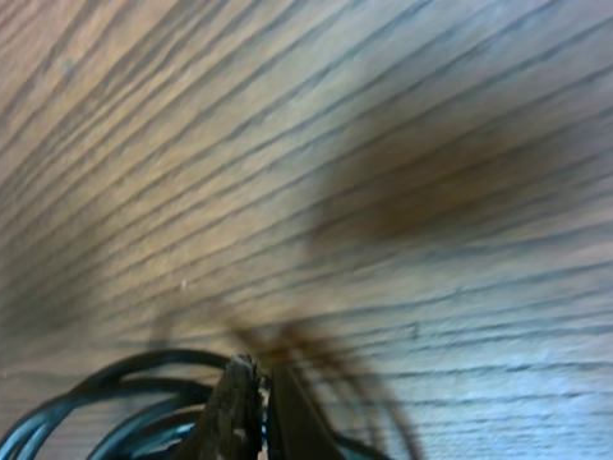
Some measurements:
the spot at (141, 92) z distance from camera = 13.3 centimetres
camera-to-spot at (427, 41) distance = 10.4 centimetres
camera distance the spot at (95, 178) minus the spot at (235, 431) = 8.7 centimetres
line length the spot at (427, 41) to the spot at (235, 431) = 9.6 centimetres
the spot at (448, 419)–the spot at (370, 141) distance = 8.6 centimetres
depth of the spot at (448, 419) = 12.8 centimetres
